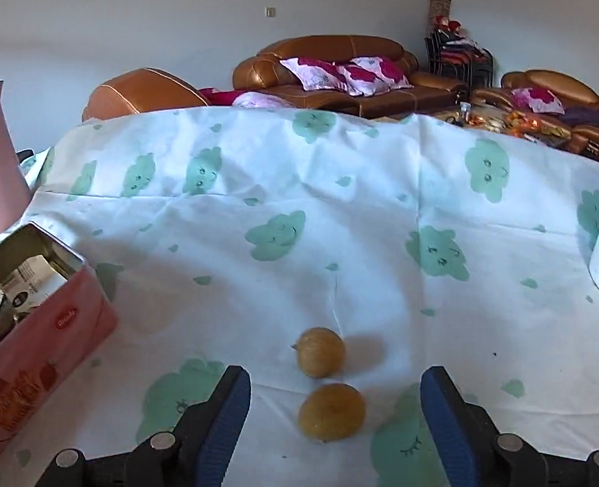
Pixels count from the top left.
Please report the distance between the lens and point (x=360, y=11). Answer in millimetres.
Answer: 2922
I want to know how far point (x=361, y=167) is from the camera. Answer in millimetres.
Answer: 311
What distance separates point (x=151, y=96) from the camera, in millimetres?
Answer: 1161
